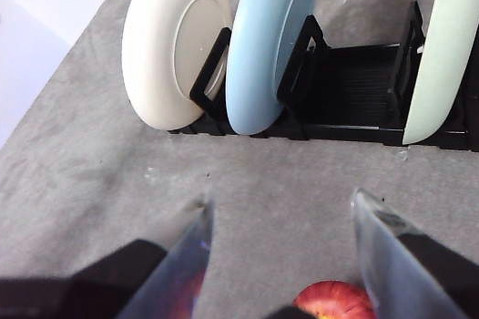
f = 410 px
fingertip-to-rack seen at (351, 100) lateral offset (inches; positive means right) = 2.8
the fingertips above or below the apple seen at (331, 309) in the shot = above
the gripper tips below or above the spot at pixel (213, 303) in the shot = above
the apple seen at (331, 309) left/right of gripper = right
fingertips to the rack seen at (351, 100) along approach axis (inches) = 11.7
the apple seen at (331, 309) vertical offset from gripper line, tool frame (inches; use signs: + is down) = 5.5
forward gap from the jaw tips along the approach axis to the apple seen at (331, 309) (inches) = 3.6
